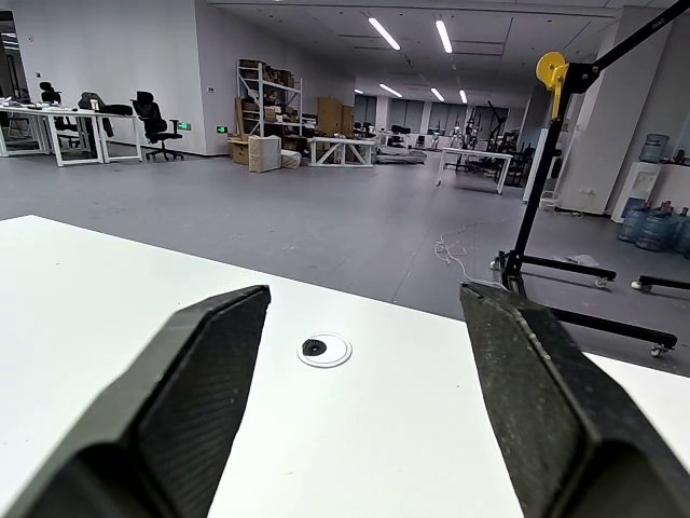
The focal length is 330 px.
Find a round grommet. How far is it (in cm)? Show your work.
Pixel: (325, 351)
Opposite edges: (297, 350), (350, 350)
Apparent size = 350 - 297 = 53 px
Physical size: about 5.9 cm
Distance from the camera = focal length * physical size / apparent size = 330 * 5.9 / 53 = 36.7 cm
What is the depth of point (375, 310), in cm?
44.8
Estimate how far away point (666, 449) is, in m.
0.047
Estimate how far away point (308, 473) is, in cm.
23.6
